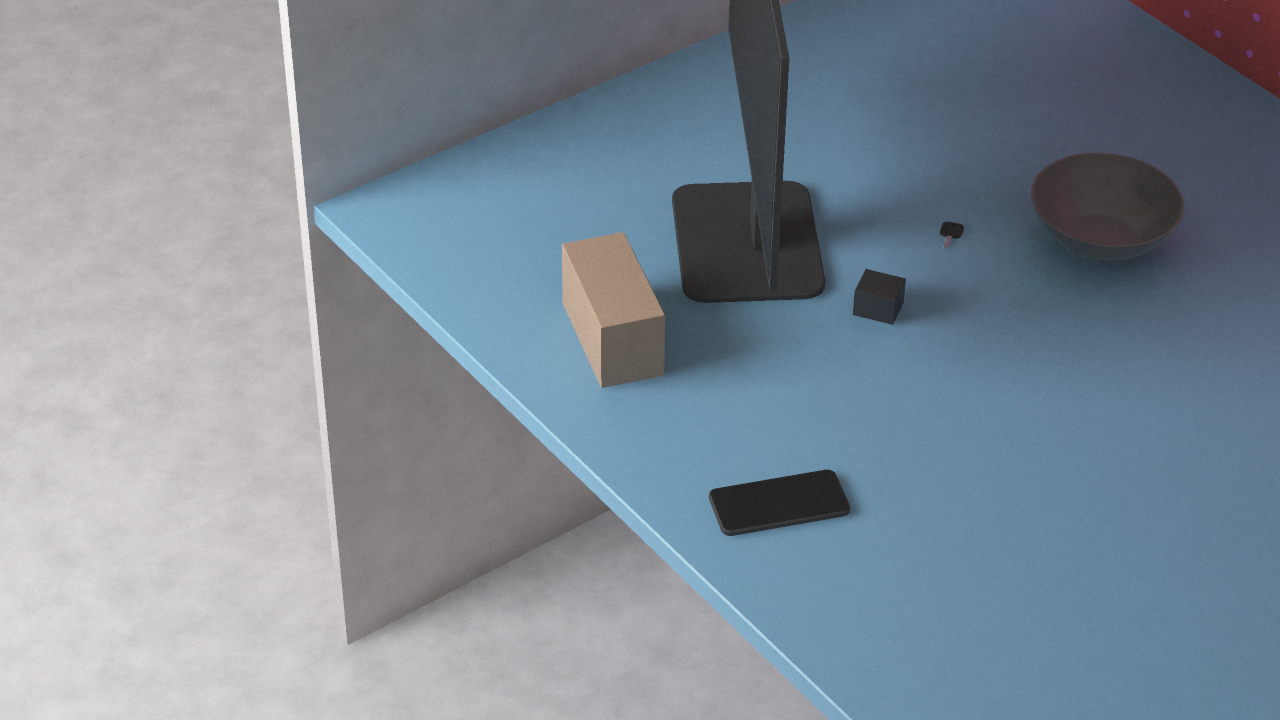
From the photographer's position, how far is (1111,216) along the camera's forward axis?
3.300m

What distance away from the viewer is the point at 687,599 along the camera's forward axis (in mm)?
3900

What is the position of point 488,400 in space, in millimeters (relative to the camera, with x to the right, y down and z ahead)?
(-209, 56, 3720)

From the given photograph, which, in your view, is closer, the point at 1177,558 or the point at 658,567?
the point at 1177,558

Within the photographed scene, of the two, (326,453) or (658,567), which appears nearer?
(326,453)

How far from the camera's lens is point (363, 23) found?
3194 millimetres

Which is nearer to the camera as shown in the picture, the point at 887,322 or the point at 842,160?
the point at 887,322

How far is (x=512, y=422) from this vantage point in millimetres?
3779

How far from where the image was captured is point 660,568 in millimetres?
3946

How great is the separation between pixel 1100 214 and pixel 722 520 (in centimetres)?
71.8

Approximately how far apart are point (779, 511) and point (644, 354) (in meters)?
0.266

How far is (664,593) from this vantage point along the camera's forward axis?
3.908 metres

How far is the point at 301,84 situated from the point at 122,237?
1409mm

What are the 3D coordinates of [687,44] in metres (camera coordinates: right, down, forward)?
(0.063, -0.418, 3.567)

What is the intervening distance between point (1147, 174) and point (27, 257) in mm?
2017

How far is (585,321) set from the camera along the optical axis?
10.082ft

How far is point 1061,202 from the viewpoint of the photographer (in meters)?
3.299

